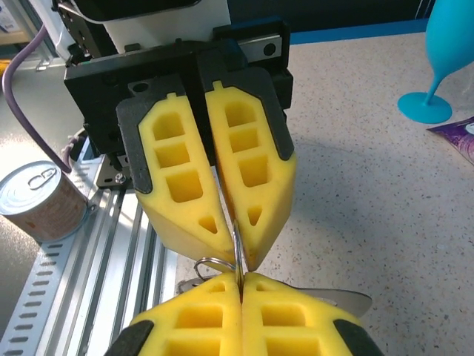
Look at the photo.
**Please report the left/right offset of the can from the gripper.**
left 20.6 centimeters

**Please report the left/right offset of the packet from the gripper.**
right 28.3 centimeters

**Along the direction of approach, how far does the can lie ahead of the tips?**
18.9 centimeters

**Question for the scene: gripper goes 70 centimeters ahead in its facing direction — is the packet still beyond it?**
no

